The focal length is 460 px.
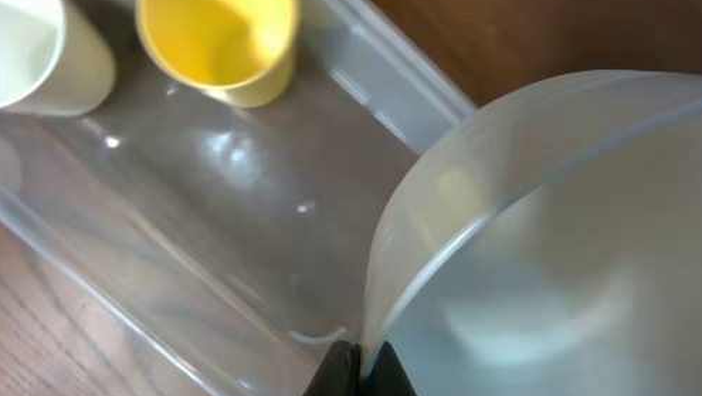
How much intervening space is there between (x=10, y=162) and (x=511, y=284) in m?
0.33

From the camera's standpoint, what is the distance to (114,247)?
1.020 ft

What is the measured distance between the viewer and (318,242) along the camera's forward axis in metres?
0.32

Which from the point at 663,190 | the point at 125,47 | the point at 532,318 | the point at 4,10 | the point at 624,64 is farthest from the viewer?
the point at 624,64

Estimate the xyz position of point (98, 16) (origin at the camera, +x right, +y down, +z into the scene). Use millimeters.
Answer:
(-169, -121, 310)

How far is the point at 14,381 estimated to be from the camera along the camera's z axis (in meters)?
0.31

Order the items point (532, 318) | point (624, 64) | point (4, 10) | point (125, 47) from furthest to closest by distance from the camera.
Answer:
point (624, 64) → point (125, 47) → point (4, 10) → point (532, 318)

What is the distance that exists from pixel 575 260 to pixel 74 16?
0.25m

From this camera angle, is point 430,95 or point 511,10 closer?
point 430,95

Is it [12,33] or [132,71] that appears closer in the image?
[12,33]

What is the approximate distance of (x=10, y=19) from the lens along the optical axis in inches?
8.98

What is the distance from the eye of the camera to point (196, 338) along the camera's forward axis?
315mm

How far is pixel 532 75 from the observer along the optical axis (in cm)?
32.9

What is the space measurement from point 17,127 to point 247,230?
0.17 metres

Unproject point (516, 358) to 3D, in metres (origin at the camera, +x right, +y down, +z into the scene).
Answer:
(0.050, 0.049, 0.137)

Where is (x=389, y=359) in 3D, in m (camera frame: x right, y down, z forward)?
(0.007, 0.030, 0.084)

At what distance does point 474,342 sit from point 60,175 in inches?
11.59

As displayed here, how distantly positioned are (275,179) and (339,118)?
0.200ft

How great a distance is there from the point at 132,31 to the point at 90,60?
7.0 cm

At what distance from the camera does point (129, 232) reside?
0.31 m

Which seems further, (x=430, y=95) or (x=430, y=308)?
(x=430, y=95)

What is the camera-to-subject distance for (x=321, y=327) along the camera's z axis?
320 millimetres

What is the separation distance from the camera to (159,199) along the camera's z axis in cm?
31.3
